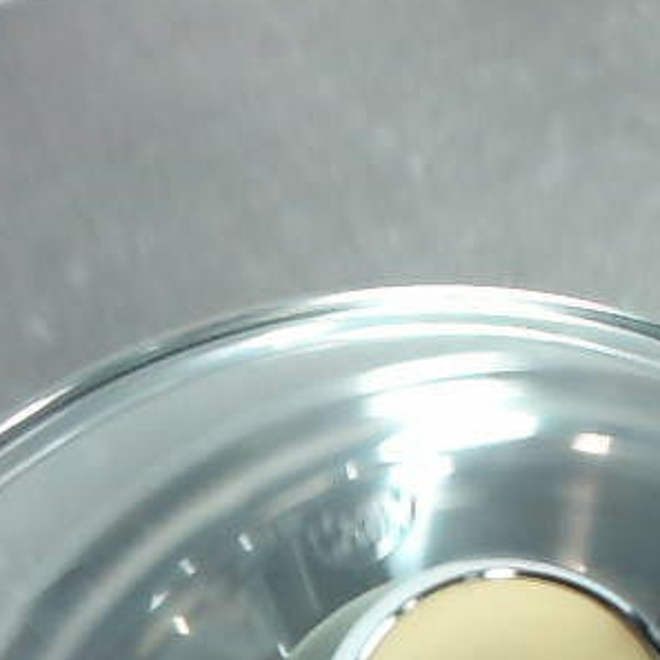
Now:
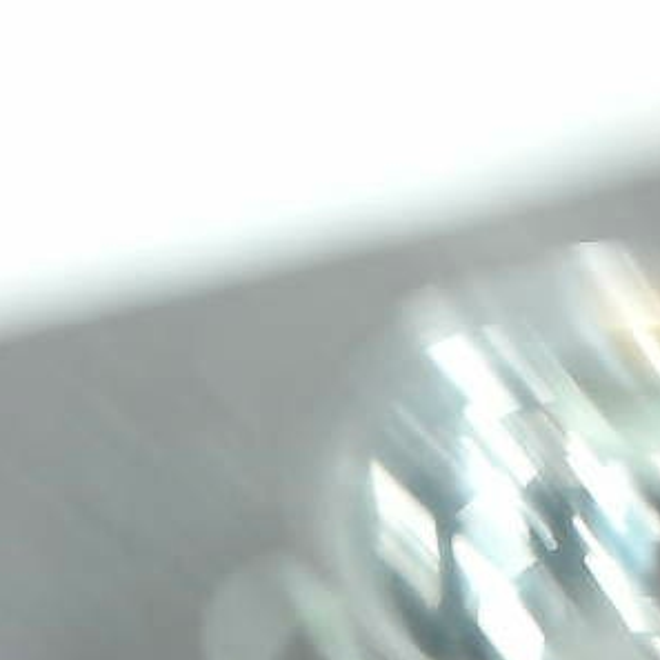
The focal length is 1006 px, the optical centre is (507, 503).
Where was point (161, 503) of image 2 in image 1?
out of view
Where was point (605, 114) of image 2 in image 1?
out of view
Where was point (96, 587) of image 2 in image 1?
out of view
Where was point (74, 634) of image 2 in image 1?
out of view
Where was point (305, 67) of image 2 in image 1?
out of view
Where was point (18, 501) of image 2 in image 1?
out of view
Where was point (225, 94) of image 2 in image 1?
out of view
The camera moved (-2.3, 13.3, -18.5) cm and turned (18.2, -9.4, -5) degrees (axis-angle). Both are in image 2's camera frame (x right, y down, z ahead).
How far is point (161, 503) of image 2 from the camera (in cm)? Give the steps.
Match in image 1: out of view, so can't triangulate
Estimated depth ≈ 55.9 cm
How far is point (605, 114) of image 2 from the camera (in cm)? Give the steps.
Match in image 1: out of view, so can't triangulate
Estimated depth ≈ 87.9 cm
